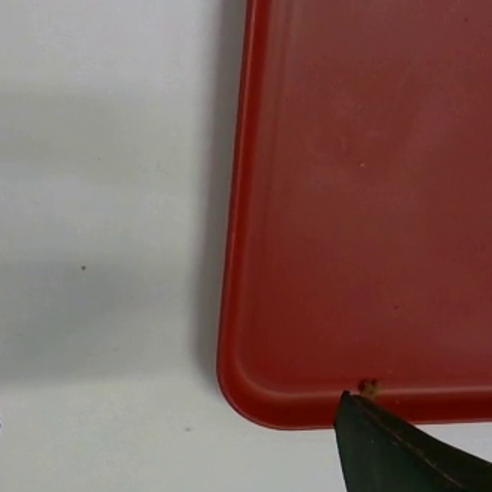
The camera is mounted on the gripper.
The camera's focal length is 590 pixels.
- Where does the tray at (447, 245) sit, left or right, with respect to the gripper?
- right
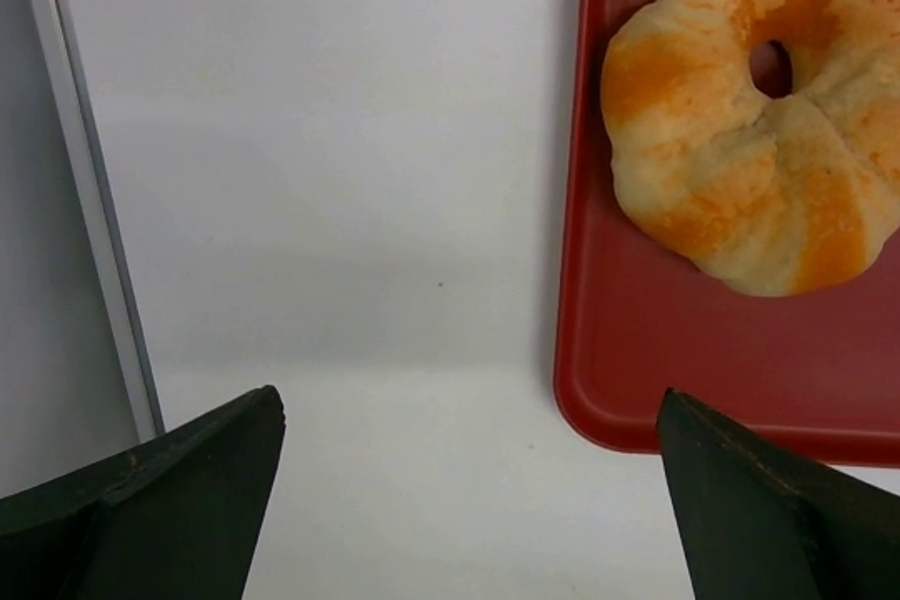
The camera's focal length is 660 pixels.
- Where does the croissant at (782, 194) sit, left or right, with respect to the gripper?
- right
